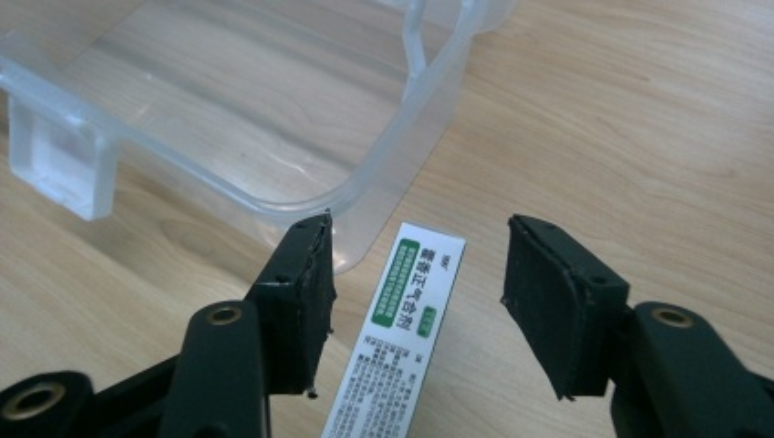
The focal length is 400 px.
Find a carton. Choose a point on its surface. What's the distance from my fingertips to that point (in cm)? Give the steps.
Where the fingertips would meet: at (417, 241), depth ≈ 11.2 cm
Carton: at (402, 340), depth ≈ 14.3 cm
Ahead = object depth − fingertip depth = 14.3 − 11.2 = 3.1 cm
Right of the fingertips ≈ -0.3 cm
Down from the fingertips ≈ 3.7 cm
Straight-line distance = √(ahead² + right² + down²) = √(3.1² + (-0.3)² + 3.7²) = 4.8 cm
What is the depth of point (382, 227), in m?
0.266
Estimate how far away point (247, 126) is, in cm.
30.1
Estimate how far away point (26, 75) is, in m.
0.198
